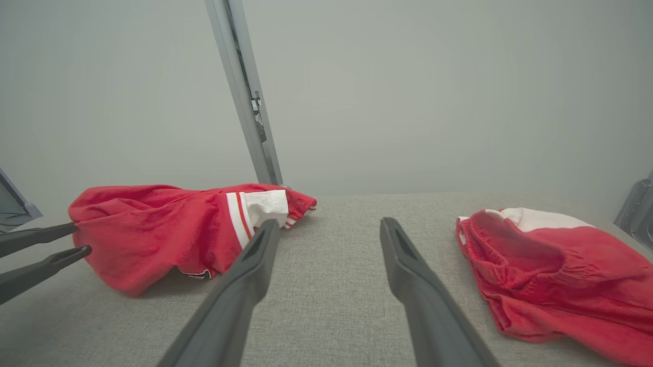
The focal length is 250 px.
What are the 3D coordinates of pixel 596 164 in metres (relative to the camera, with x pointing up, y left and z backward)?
(0.047, -0.665, -0.587)

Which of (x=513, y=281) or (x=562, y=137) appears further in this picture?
(x=562, y=137)

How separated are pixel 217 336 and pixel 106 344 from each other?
251 mm

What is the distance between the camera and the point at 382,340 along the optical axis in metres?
0.192

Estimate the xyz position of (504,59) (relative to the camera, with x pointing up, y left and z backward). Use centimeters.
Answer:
(25.9, -37.5, -51.2)

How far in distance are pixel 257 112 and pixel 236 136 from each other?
0.286ft

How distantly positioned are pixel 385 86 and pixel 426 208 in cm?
33.0

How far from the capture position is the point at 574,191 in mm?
627

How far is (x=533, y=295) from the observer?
193 millimetres

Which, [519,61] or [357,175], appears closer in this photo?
[519,61]

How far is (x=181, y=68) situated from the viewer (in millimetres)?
596

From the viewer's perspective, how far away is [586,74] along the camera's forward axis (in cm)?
49.9

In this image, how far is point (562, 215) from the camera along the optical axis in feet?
0.883

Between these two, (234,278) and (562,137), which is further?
(562,137)

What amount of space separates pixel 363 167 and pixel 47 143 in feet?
3.231

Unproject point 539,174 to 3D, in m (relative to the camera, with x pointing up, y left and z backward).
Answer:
(0.025, -0.538, -0.619)

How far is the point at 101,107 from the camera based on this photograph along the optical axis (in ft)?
2.199

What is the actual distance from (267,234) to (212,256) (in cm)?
18.5

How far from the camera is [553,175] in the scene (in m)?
0.615

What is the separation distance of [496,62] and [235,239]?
60.5 centimetres

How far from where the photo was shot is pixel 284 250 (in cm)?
29.8

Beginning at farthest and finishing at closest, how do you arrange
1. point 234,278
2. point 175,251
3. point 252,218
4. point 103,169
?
1. point 103,169
2. point 252,218
3. point 175,251
4. point 234,278

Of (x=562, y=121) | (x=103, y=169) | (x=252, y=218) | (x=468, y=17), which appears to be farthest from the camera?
(x=103, y=169)
